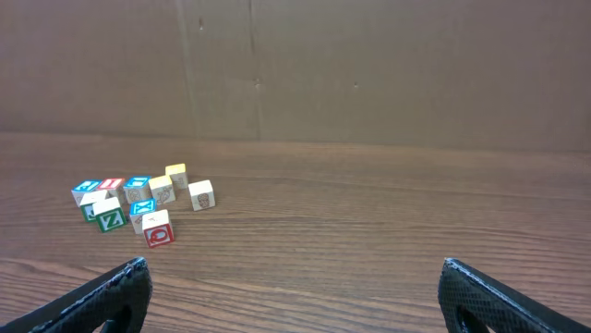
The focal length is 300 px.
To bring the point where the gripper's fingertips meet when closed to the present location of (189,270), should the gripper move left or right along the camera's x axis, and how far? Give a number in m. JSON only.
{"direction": "left", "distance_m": 0.113}

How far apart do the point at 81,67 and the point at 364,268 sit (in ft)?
2.299

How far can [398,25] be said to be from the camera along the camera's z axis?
0.510m

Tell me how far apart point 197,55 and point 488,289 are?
61.9 centimetres

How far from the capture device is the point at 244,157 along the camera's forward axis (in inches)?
22.82

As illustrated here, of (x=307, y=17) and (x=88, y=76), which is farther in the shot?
(x=88, y=76)

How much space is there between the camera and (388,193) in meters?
0.455

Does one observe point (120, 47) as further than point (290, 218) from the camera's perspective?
Yes

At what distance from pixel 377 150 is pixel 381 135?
0.034 meters

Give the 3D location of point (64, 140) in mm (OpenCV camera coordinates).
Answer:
(-527, -58, 684)

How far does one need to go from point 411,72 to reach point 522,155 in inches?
10.27

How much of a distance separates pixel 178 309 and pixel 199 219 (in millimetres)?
141

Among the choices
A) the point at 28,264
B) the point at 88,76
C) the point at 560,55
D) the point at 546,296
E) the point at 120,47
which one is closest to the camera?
the point at 546,296

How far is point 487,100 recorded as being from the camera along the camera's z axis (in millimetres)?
541

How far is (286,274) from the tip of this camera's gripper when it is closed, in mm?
241

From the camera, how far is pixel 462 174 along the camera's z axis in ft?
1.642

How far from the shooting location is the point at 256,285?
0.309 metres

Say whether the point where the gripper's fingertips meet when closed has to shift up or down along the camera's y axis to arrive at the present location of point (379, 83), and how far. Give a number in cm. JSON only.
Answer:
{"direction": "up", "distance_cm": 18.7}

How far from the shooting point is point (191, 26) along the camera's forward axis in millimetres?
565

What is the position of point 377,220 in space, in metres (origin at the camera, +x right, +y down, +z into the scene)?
(0.112, 0.073, 0.398)

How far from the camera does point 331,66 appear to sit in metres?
0.558

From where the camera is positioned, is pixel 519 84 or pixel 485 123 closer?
pixel 519 84

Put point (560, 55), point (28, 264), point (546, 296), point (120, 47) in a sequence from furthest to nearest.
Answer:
point (120, 47) → point (560, 55) → point (28, 264) → point (546, 296)

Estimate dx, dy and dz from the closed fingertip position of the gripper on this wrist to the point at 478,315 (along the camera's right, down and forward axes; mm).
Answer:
(48, 3, -19)

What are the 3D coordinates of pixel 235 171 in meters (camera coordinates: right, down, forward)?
(-0.102, 0.011, 0.530)

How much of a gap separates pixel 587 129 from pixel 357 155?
415mm

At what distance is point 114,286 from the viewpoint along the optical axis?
0.250ft
